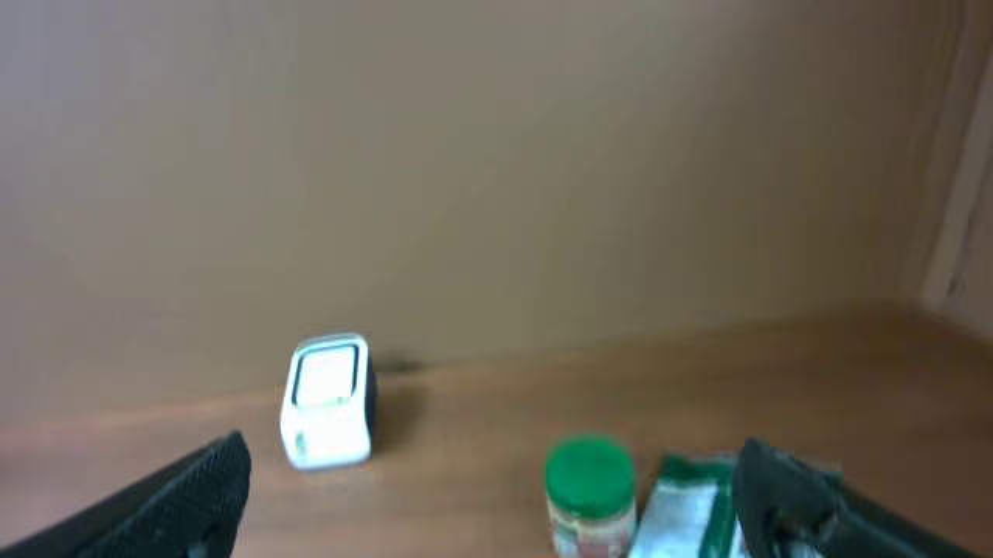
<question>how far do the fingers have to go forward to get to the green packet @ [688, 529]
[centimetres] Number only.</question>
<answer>18.8</answer>
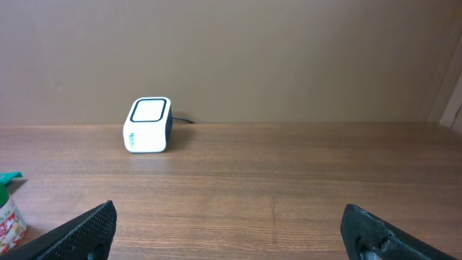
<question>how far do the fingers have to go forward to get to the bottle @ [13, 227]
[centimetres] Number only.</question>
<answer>13.0</answer>
